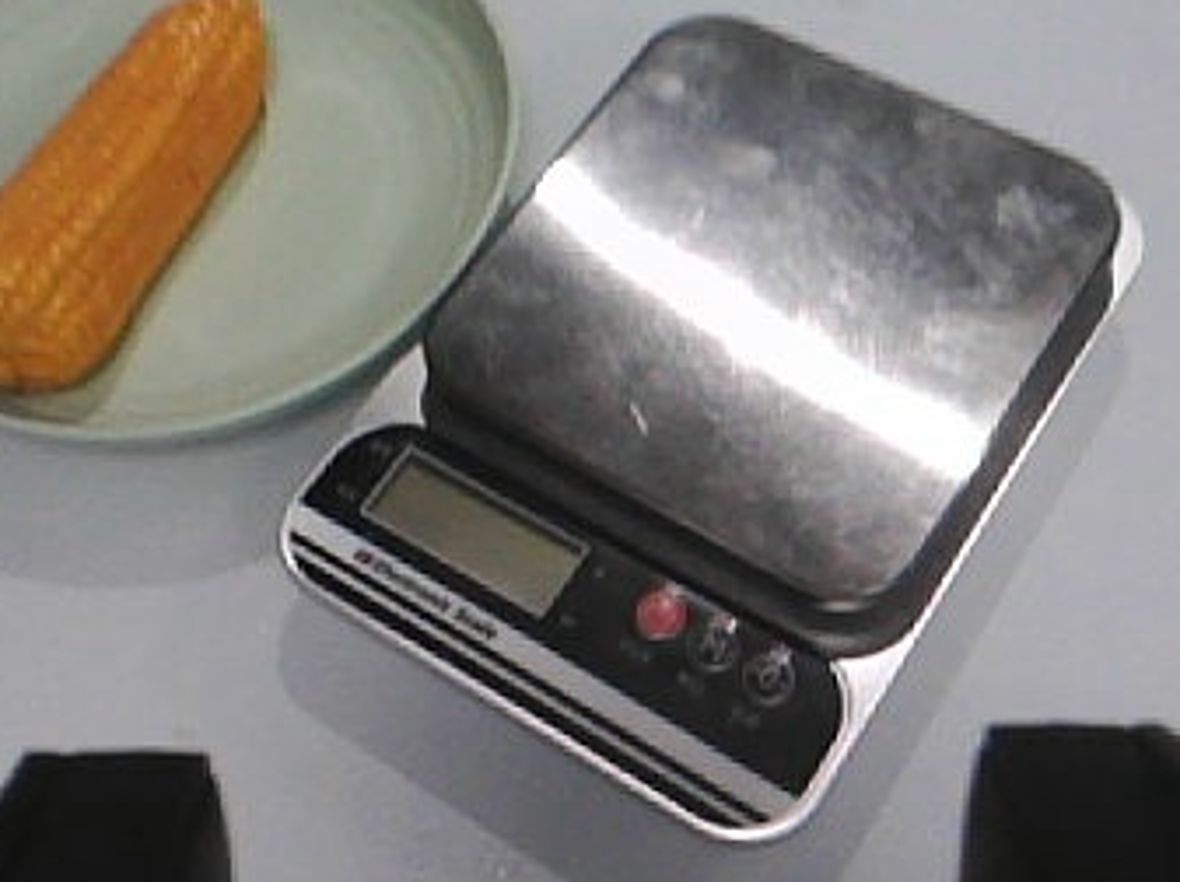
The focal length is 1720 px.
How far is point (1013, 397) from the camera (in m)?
0.405
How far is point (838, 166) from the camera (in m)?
0.444
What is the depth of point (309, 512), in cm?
41.8
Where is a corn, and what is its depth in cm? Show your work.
Pixel: (68, 243)
Endpoints: (42, 140), (187, 231)
Apparent size = sqrt((187 - 42)^2 + (231 - 140)^2) = 171 px
Real size: about 4.4 cm
Depth = focal length * real size / apparent size = 1720 * 4.4 / 171 = 44.3 cm
